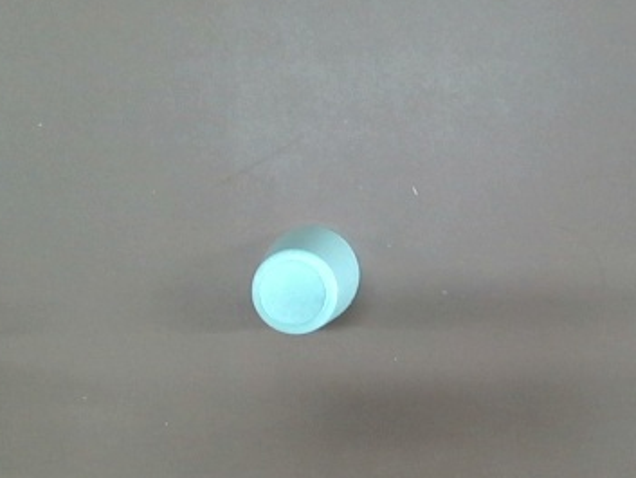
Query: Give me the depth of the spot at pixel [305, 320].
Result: 17.7 inches
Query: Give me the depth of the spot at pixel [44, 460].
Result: 22.7 inches
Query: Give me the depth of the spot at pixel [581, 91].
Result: 19.7 inches
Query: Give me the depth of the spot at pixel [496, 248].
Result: 20.4 inches
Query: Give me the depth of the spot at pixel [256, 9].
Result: 20.6 inches
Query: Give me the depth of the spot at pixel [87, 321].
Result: 22.1 inches
